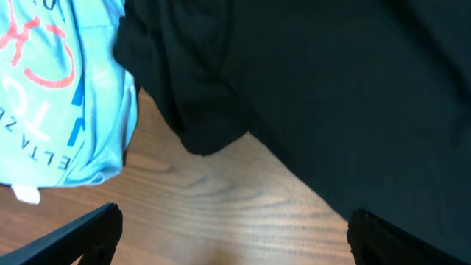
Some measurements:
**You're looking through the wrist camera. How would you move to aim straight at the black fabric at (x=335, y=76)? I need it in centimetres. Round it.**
Right: 9 centimeters; up: 2 centimeters.

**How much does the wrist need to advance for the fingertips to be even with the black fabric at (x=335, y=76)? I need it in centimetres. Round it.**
15 centimeters.

